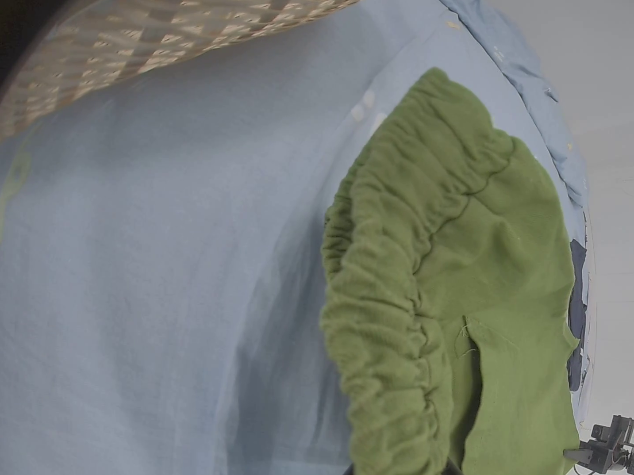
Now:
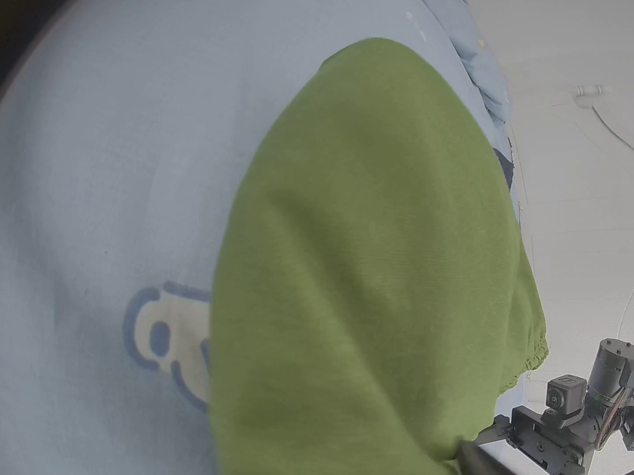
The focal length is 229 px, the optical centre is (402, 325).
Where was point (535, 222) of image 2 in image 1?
[601, 290]
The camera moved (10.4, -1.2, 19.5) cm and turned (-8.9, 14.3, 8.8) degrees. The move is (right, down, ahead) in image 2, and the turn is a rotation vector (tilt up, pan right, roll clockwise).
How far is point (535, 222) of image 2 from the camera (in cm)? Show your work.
Same point in image 1: (601, 290)
Lens distortion: too large to triangulate
Depth by eye ~ 74.9 cm
